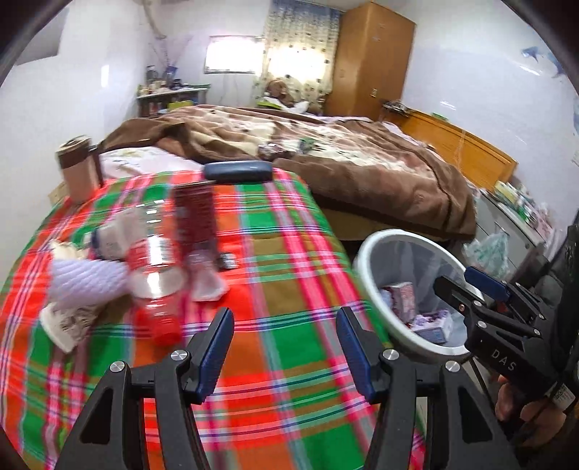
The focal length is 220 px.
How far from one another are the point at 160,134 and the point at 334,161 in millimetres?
716

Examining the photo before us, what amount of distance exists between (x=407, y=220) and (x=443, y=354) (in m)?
0.69

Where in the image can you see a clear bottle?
[156,267]

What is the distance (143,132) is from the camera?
68.5 centimetres

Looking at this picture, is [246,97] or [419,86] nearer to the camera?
[419,86]

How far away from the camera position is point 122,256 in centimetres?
19.4

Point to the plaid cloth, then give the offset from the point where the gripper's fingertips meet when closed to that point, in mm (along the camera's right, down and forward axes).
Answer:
(289,274), offset (3, -11, 125)

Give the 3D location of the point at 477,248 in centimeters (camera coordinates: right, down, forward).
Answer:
(86.0, -2.7, 73.4)

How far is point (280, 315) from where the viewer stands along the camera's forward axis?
21.4cm

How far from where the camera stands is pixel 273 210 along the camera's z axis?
13.75 inches

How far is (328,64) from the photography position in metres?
1.86

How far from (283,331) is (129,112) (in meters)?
2.44

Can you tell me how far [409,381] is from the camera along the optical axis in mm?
58

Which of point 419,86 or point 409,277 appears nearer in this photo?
point 409,277

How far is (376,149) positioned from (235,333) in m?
1.35

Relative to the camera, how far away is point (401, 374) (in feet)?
0.20

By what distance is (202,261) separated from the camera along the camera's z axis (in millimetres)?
209

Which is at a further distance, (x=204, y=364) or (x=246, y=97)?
(x=246, y=97)

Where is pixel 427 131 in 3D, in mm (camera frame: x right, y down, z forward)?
(1133, -987, 1329)
